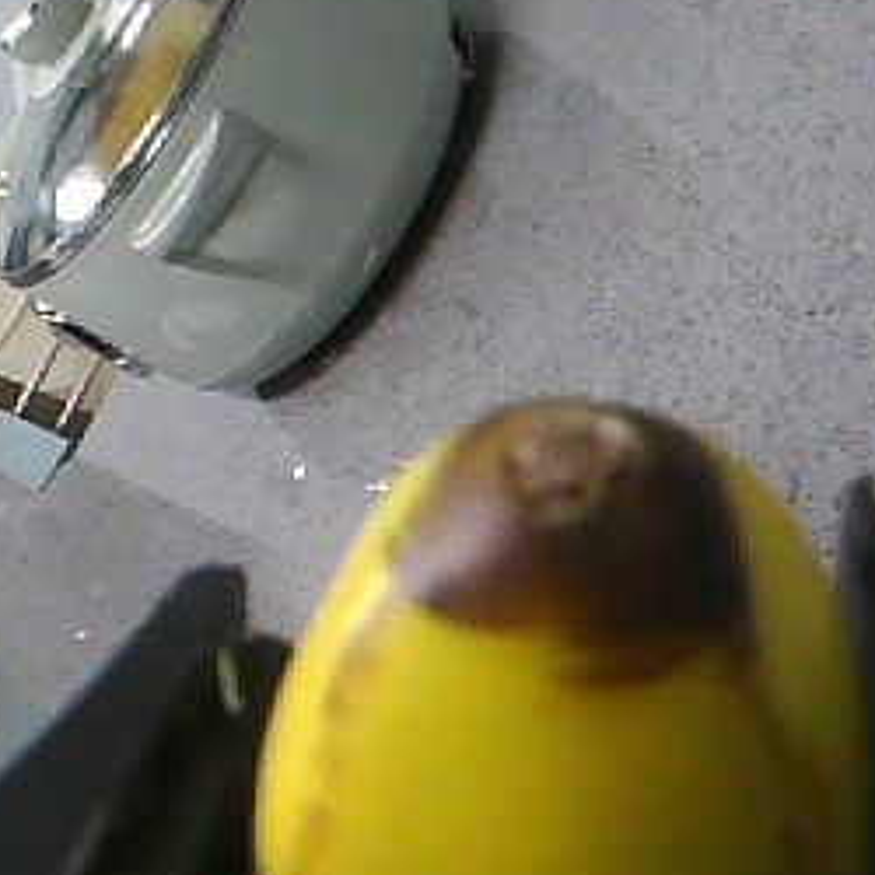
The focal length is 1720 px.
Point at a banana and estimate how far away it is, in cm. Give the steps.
Location: (568, 761)
Opposite edges: (264, 747), (869, 747)
Apparent size = 869 - 264 = 605 px
True size ≈ 3.0 cm
Distance = focal length · true size / apparent size = 1720 · 3.0 / 605 = 8.5 cm
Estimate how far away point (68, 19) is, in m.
0.85
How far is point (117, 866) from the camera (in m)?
0.08
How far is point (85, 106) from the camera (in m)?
0.83
